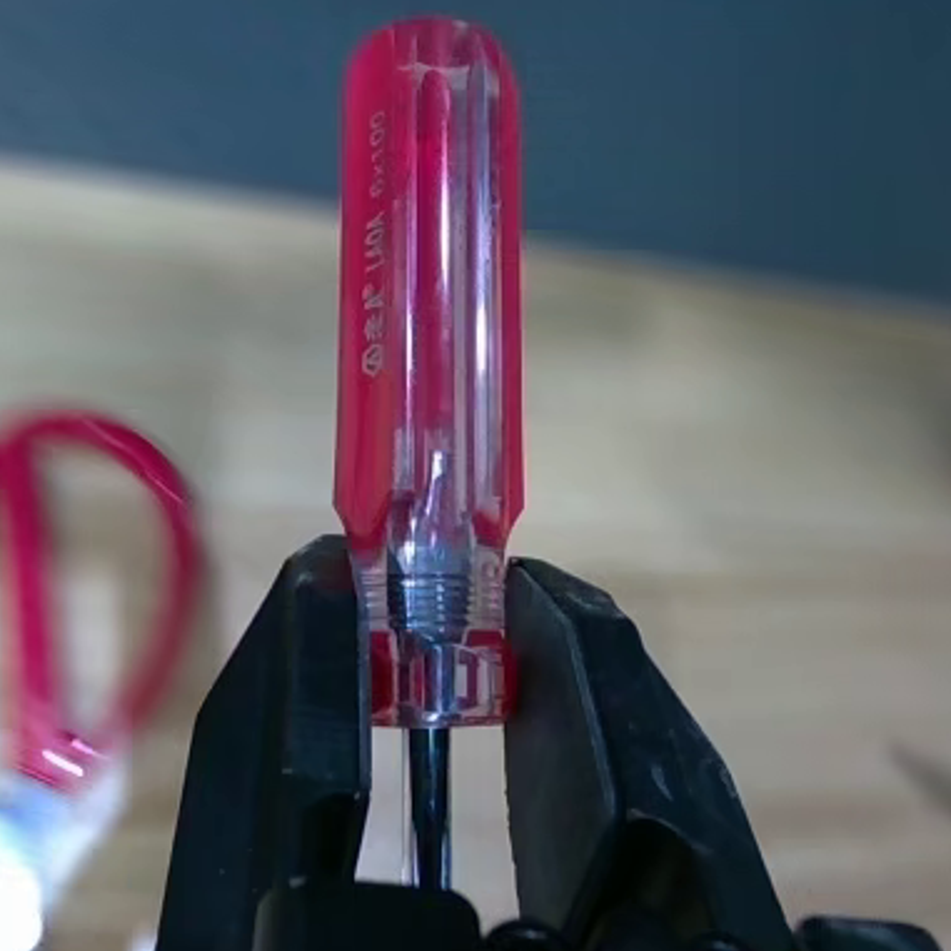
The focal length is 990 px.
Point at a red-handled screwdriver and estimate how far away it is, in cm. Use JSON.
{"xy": [428, 333], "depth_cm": 12.0}
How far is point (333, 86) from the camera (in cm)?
25.6
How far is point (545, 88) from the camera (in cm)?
26.7
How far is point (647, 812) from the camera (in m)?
0.081
